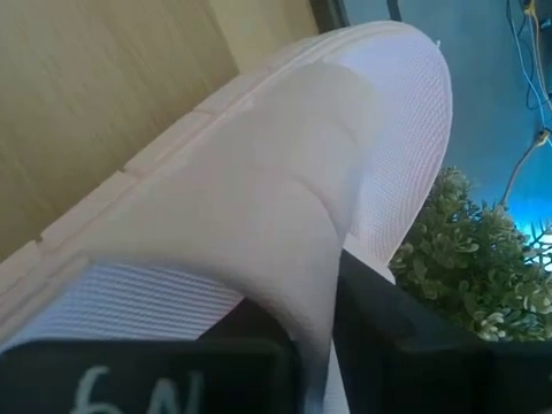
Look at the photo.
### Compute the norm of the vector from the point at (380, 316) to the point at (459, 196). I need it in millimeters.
My estimate is 239 mm.

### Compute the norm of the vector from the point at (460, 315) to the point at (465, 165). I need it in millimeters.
My estimate is 2121 mm.

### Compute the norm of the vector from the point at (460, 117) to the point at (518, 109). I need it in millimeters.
My estimate is 675 mm.

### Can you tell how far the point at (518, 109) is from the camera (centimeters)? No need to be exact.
Its depth is about 237 cm.

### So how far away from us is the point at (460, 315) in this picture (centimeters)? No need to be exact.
21 cm, roughly.

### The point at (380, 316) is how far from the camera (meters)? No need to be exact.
Approximately 0.07 m.

